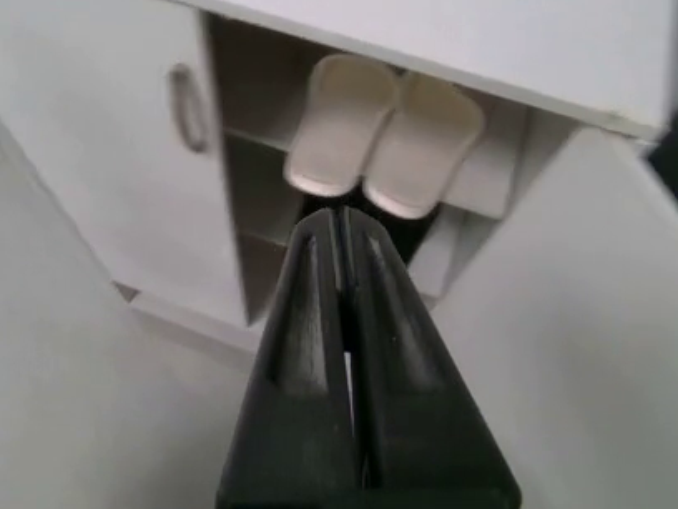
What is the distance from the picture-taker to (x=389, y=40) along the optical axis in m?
0.375

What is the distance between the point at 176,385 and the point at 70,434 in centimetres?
22.1

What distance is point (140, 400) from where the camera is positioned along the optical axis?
1055mm

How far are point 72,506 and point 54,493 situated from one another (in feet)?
0.145

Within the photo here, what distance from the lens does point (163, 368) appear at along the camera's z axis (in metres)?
1.081

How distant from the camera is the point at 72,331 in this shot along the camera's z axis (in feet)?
3.591

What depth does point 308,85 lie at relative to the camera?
2.082 ft

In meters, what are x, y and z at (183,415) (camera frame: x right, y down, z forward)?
(-0.308, 0.315, 1.051)

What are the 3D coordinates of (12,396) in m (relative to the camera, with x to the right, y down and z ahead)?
(-0.651, 0.283, 1.034)

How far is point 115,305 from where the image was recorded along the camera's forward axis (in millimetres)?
1122

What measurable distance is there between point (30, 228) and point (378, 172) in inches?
37.24

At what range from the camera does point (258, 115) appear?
0.624 metres

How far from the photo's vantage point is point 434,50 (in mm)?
375

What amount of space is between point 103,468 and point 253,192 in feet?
2.021

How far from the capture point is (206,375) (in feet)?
3.553

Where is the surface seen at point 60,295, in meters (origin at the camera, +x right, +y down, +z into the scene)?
(-0.598, 0.087, 1.124)
